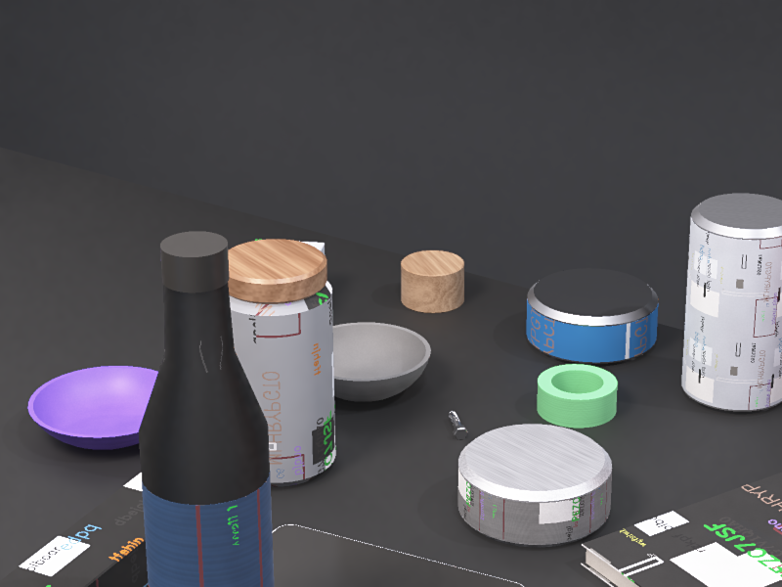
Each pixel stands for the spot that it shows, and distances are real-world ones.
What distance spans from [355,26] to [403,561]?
0.82 metres

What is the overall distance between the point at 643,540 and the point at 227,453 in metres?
0.28

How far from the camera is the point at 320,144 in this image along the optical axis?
1898 mm

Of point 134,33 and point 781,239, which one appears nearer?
point 781,239

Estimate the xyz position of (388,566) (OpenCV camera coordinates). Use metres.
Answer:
(-0.001, 0.144, 1.094)

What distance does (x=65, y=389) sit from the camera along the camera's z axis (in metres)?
1.27

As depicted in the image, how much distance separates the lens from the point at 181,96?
1.98 meters

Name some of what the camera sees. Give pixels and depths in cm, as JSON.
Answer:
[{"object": "can", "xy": [591, 317], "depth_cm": 131.3}, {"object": "bolt", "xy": [457, 427], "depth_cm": 123.7}]

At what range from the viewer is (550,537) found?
3.672ft

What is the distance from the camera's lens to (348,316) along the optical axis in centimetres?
139.9

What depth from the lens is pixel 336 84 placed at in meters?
1.86

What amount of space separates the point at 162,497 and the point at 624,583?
0.885 ft

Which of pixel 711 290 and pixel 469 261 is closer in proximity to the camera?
pixel 711 290

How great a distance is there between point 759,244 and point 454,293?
0.840 ft

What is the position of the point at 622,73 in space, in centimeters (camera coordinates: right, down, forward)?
(18.8, -17.8, 168.4)

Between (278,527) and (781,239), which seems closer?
(278,527)

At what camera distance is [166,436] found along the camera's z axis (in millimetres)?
936

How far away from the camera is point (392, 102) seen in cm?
183.2
